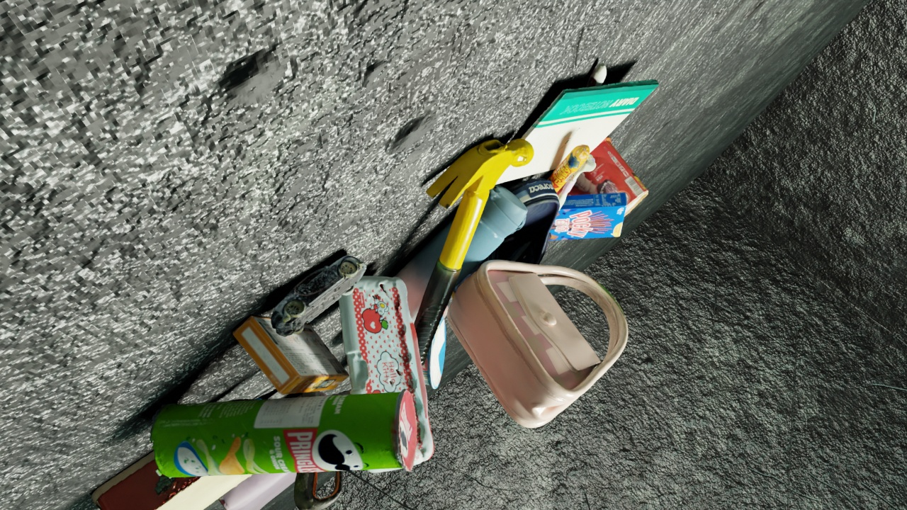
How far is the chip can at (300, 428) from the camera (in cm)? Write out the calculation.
Edge pixels: (150, 439), (417, 428)
Physical span across the view ≈ 24.6 cm
Apparent span = √((417 - 150)² + (439 - 428)²) = 267 px
Focal length ≈ 650 px
Depth = focal length · physical span / apparent span = 650 · 24.6 / 267 = 59.9 cm
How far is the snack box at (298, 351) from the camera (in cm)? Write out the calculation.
Edge pixels: (254, 315), (315, 392)
Physical span across the view ≈ 9.8 cm
Apparent span = √((315 - 254)² + (392 - 315)²) = 98 px
Depth = focal length · physical span / apparent span = 650 · 9.8 / 98 = 65.0 cm
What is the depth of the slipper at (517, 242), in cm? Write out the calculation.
Edge pixels: (548, 180), (460, 279)
Physical span across the view ≈ 18.3 cm
Apparent span = √((548 - 460)² + (279 - 180)²) = 132 px
Depth = focal length · physical span / apparent span = 650 · 18.3 / 132 = 90.1 cm
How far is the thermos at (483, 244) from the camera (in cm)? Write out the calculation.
Edge pixels: (407, 301), (524, 205)
Physical span across the view ≈ 18.5 cm
Apparent span = √((524 - 407)² + (301 - 205)²) = 151 px
Depth = focal length · physical span / apparent span = 650 · 18.5 / 151 = 79.6 cm
